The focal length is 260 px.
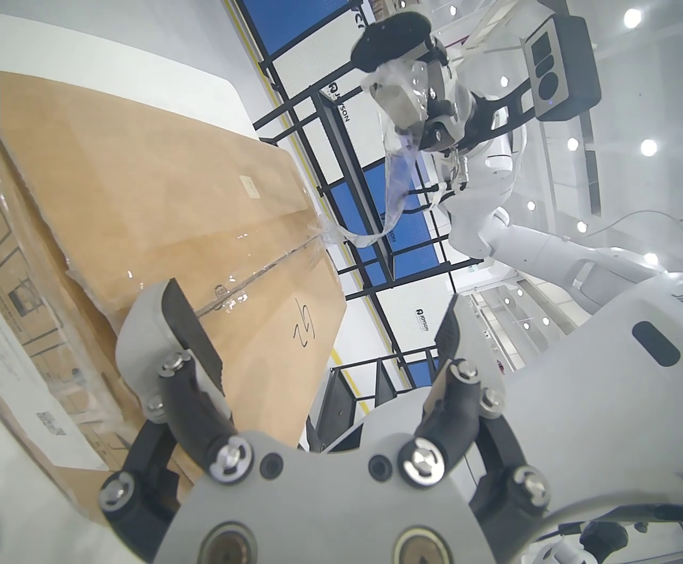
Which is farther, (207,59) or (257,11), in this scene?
(257,11)

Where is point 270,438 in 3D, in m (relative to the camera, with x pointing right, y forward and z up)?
(-0.014, 0.062, -0.038)

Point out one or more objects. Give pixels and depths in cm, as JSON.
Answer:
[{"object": "box", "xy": [160, 177], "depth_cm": 13.1}]

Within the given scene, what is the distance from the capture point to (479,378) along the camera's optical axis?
0.274 feet

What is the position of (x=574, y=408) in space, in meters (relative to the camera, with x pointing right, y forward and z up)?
(0.308, 0.293, -0.150)

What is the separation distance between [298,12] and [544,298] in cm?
501.9

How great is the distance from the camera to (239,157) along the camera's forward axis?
0.218 m

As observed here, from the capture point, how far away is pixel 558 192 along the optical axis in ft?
12.367

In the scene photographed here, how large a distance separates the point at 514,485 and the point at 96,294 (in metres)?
0.139

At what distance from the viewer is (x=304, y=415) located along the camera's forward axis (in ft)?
0.658

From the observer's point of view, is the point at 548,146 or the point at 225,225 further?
the point at 548,146

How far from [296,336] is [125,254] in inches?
5.66

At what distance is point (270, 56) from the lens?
8.080 ft

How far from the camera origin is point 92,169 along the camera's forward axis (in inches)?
3.89

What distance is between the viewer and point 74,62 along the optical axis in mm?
248

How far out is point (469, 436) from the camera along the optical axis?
68 mm

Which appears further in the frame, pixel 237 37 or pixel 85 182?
pixel 237 37

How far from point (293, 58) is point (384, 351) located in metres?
3.529
